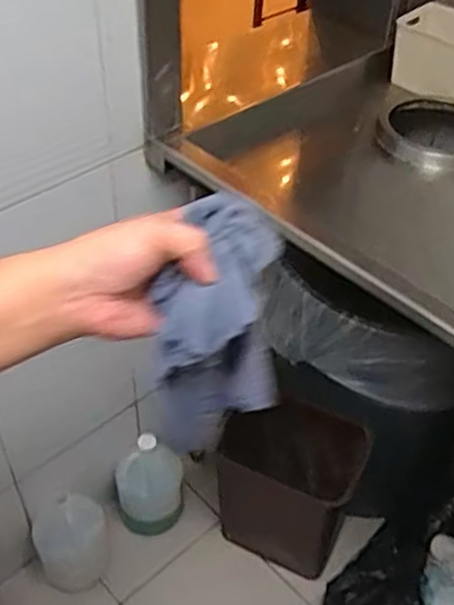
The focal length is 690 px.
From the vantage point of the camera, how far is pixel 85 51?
3.069 feet

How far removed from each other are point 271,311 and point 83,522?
2.181 feet

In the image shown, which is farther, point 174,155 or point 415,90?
point 415,90

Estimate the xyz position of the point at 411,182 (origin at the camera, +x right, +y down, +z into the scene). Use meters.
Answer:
(0.328, -0.212, 1.230)

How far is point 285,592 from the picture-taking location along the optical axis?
155.7 centimetres

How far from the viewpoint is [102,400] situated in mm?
1469

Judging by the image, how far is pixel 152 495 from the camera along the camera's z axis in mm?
1533

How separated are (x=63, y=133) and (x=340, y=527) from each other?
112.6 centimetres

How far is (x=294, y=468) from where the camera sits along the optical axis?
5.052 ft

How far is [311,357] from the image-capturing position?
1291 mm

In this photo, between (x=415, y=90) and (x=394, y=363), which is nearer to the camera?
(x=394, y=363)

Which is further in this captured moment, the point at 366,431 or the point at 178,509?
the point at 178,509

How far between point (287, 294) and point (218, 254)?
2.528ft

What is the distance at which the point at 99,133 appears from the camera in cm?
105.6

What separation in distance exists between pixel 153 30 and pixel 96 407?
2.570 feet

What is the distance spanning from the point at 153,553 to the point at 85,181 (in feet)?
3.158

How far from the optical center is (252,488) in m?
1.702

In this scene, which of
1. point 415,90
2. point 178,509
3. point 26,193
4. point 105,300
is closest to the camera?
point 105,300

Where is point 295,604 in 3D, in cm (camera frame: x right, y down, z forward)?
(15.4, 68.0, 153.0)

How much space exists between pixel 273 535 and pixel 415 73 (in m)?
1.089

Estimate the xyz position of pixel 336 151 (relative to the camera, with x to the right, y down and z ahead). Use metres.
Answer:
(0.203, -0.281, 1.289)

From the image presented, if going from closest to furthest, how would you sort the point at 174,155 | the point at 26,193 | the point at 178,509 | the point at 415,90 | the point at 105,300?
the point at 105,300 → the point at 26,193 → the point at 174,155 → the point at 415,90 → the point at 178,509

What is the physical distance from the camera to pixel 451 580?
1.432 metres
